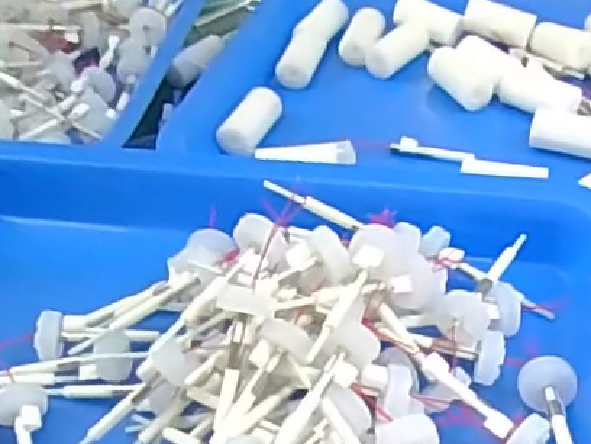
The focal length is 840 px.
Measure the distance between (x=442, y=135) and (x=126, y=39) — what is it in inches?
8.01

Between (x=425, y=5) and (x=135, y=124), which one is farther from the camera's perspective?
(x=425, y=5)

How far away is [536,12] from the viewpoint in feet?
1.658

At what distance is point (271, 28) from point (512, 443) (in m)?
0.325

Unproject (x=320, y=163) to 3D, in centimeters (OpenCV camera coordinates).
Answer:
(1.3, -2.8, 41.6)

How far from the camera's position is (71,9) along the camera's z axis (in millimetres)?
535

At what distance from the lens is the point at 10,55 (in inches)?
19.56

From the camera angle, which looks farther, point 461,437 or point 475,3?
point 475,3

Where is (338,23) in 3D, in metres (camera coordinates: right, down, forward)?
(0.027, -0.120, 0.531)

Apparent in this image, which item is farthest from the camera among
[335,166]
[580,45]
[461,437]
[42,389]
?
[580,45]

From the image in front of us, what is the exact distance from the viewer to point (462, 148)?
433 millimetres

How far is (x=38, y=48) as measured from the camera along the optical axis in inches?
19.91

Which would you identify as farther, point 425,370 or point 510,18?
point 510,18

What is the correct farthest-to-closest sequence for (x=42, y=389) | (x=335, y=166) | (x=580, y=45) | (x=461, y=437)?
(x=580, y=45) > (x=335, y=166) > (x=42, y=389) > (x=461, y=437)

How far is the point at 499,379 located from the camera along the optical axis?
0.313 m

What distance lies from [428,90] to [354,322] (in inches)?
8.82

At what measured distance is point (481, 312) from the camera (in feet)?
1.031

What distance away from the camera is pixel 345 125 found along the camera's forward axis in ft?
1.513

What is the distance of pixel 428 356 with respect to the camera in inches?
12.27

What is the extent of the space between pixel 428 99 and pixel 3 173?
0.739 feet

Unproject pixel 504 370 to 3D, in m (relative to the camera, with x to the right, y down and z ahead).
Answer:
(0.080, 0.057, 0.315)

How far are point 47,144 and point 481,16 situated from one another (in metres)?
0.258

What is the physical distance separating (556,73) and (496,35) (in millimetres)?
46
